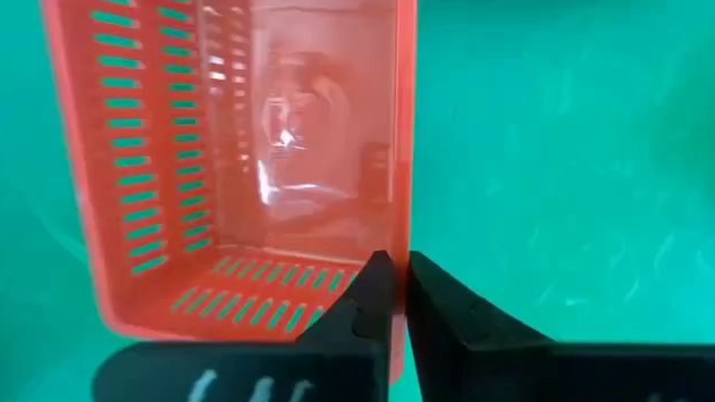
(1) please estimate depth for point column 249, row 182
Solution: ~17.7 centimetres
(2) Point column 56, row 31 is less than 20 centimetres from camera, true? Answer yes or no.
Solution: Yes
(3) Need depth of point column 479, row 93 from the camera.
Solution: ~17.1 centimetres
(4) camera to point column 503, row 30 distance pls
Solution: ~16.6 centimetres
